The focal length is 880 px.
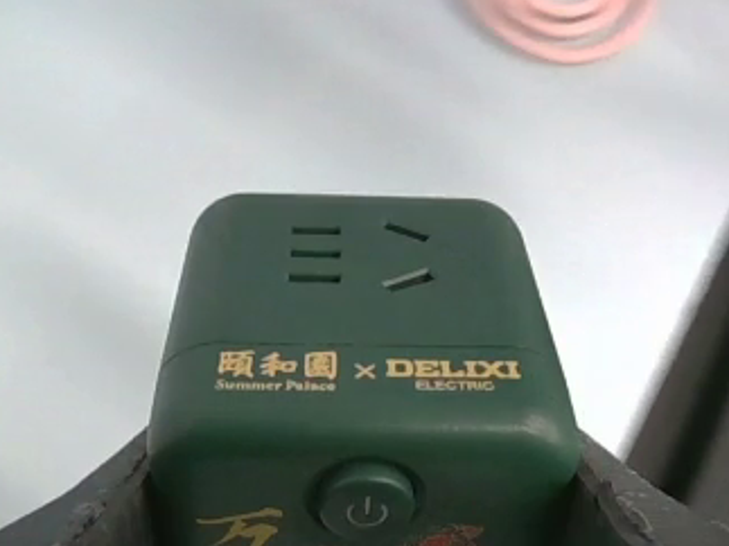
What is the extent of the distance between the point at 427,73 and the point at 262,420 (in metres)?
0.318

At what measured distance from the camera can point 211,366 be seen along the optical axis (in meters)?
0.114

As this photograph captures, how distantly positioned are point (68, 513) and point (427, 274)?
61 millimetres

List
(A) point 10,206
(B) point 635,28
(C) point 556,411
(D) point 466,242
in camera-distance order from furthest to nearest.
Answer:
(B) point 635,28, (A) point 10,206, (D) point 466,242, (C) point 556,411

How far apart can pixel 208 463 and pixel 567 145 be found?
13.21 inches

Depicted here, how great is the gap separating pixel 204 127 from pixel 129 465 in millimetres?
267

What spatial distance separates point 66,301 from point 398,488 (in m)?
0.258

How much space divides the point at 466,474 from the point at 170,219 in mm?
266

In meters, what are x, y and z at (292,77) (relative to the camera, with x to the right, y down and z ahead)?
(-0.031, -0.084, 0.386)

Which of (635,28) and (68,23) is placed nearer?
(68,23)

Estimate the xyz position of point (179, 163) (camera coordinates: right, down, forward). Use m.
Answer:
(-0.076, -0.045, 0.363)

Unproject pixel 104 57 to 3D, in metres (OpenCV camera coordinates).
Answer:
(-0.107, -0.089, 0.368)

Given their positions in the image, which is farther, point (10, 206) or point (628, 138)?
point (628, 138)

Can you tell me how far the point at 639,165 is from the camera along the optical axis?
0.421 m

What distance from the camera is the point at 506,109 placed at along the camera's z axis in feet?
1.344

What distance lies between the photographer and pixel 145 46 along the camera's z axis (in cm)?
37.4

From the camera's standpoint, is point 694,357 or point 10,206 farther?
point 694,357

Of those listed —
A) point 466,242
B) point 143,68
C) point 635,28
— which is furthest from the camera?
point 635,28

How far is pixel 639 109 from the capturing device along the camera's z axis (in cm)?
43.0

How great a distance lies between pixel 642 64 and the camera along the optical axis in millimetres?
437

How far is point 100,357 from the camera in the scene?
33.5 cm

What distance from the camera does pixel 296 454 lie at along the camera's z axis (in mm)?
108

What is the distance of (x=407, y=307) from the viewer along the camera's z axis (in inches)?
4.93
